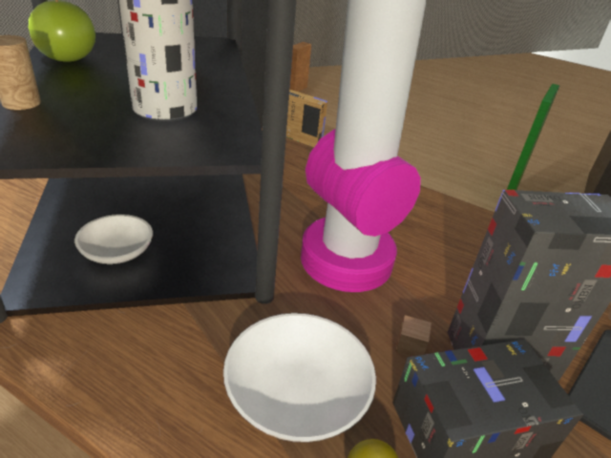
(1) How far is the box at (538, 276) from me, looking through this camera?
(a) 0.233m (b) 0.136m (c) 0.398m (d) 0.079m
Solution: (c)
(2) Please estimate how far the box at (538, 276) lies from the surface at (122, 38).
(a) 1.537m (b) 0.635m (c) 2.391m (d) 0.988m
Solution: (b)
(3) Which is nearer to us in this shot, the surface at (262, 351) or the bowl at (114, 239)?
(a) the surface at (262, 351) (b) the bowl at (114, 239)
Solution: (a)
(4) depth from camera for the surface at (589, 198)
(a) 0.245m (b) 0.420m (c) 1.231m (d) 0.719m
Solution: (b)
